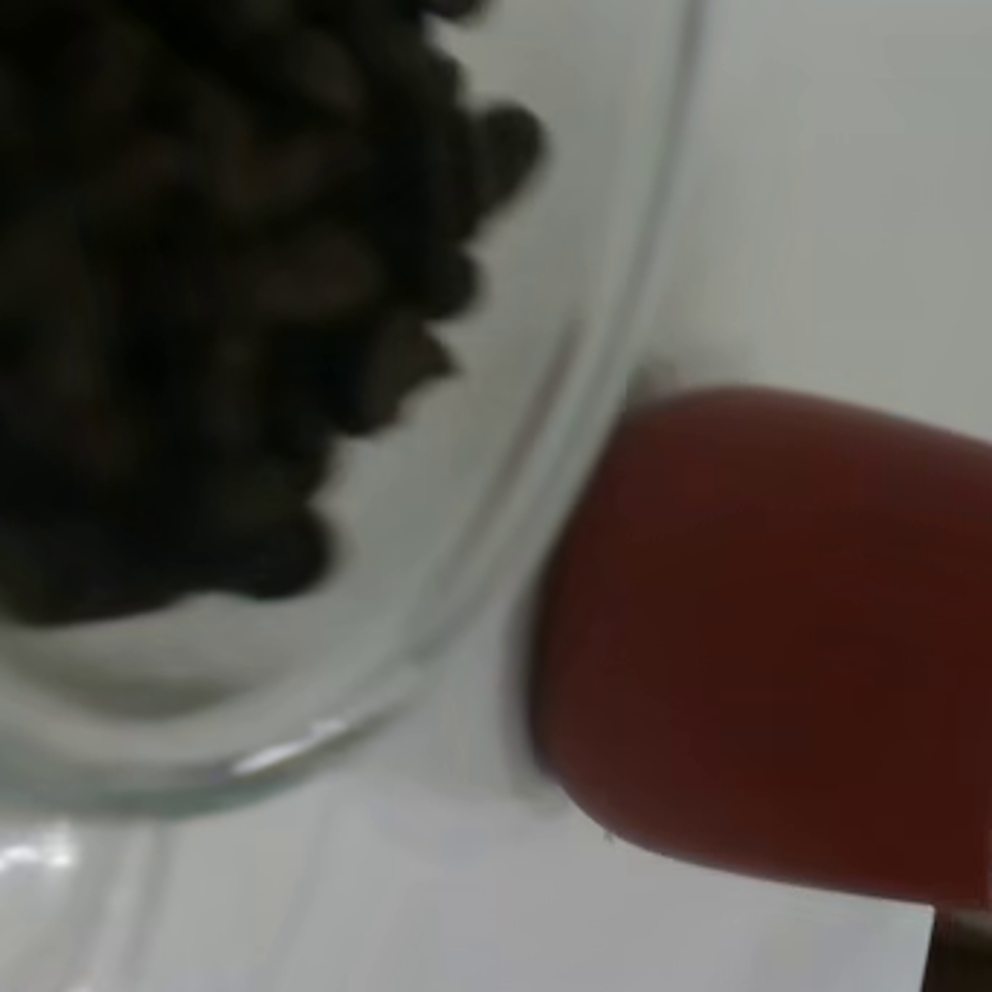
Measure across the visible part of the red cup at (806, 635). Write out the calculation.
Actual size ≈ 8.8 cm
Opposite edges: (751, 873), (860, 410)
Size in the image = √((860 − 751)² + (873 − 410)²) = 476 px
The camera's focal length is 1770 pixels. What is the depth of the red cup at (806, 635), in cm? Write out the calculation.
Distance = focal length × actual size / size in the image = 1770 × 8.8 / 476 = 32.7 cm
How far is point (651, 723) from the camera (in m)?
0.32
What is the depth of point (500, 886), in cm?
34.2
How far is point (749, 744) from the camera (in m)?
0.31
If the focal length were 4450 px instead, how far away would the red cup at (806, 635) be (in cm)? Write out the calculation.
Distance = focal length × actual size / size in the image = 4450 × 8.8 / 476 = 82.3 cm
